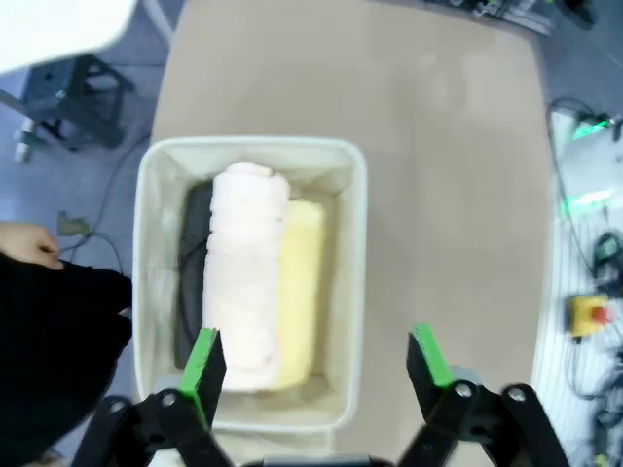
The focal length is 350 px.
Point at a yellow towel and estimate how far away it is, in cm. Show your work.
Location: (301, 281)
Edge pixels: (291, 387), (308, 201)
Size in the image = √((308 − 291)² + (387 − 201)²) = 187 px
Real size ≈ 21.1 cm
Distance from the camera = focal length × real size ÷ size in the image = 350 × 21.1 ÷ 187 = 39.5 cm
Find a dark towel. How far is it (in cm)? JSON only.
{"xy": [192, 263], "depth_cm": 36.1}
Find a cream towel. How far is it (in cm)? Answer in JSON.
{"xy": [245, 273], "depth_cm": 31.3}
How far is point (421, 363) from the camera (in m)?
0.118
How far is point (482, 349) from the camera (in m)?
0.438
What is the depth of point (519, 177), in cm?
45.3
